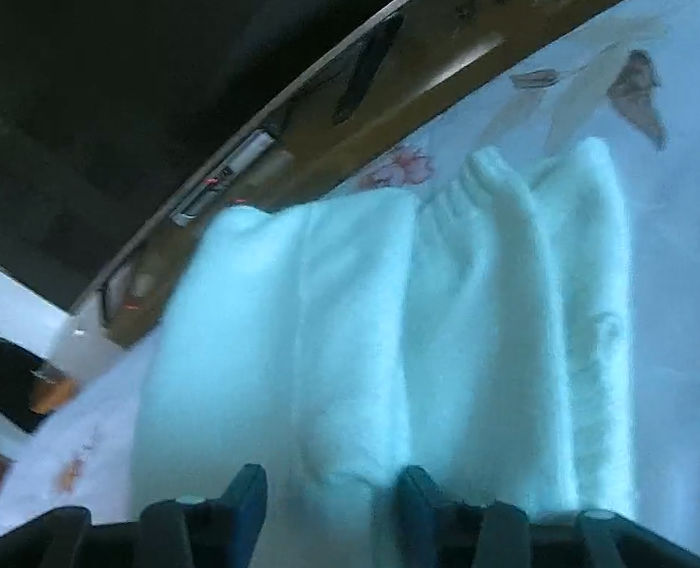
Operator: Is the garment near <347, 329> further away from the camera than the point at <462, 458>? (Y/N)
Robot: Y
Operator: What's the camera's distance to the point at <455, 555>? Tell me briefly.
Robot: About 0.090 m.
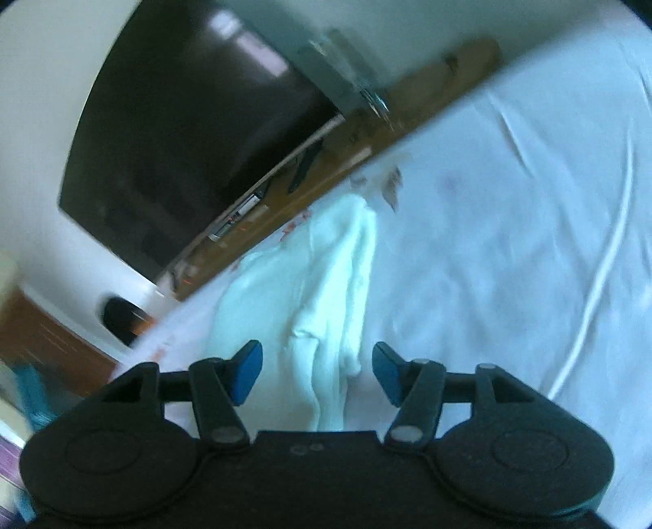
Operator: Is the point at <90, 336> further away from the camera than the bed sheet near <509, 243>? (Y/N)
Robot: Y
Operator: What's the camera's distance to the point at <529, 83>? Tell me briefly.
Robot: About 0.220 m.
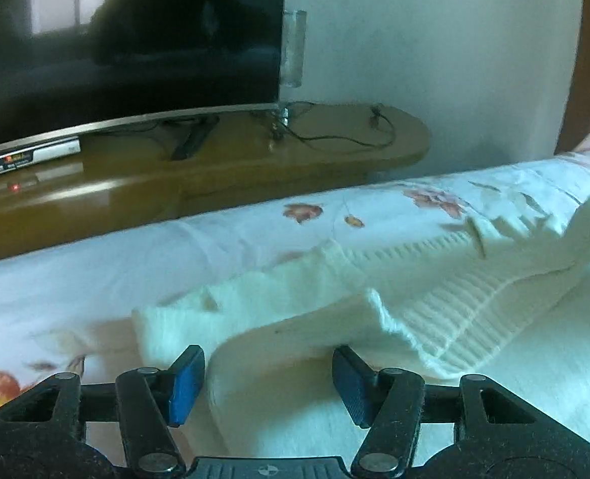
Operator: Is the point at <6, 225> further away from the camera than the bed near <16, 299>? (Y/N)
Robot: Y
Operator: What's the camera's distance to the point at <311, 350>? Tell me briefly.
Robot: About 0.135 m.
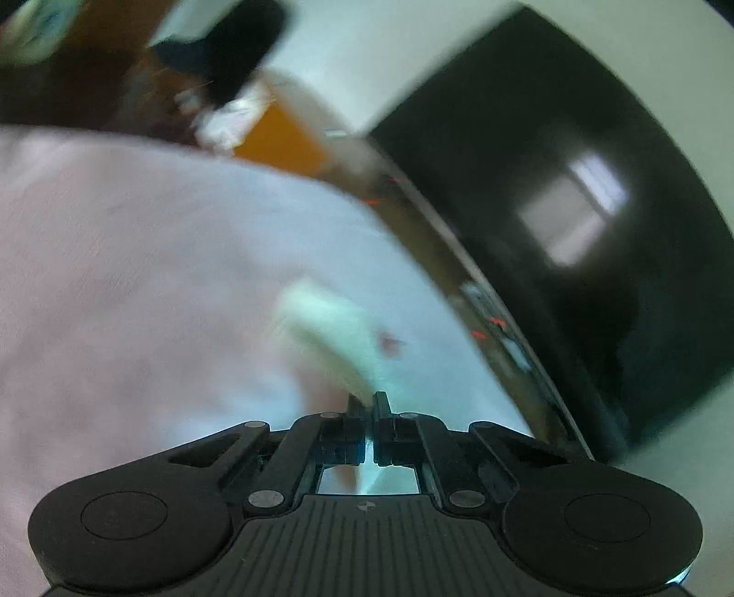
Operator: Is the point at <620, 337> further away from the camera than the pale sheet near <138, 276>? (Y/N)
Robot: Y
Operator: What's the camera's distance to the point at <414, 359>? Tell me briefly.
Robot: About 0.232 m.
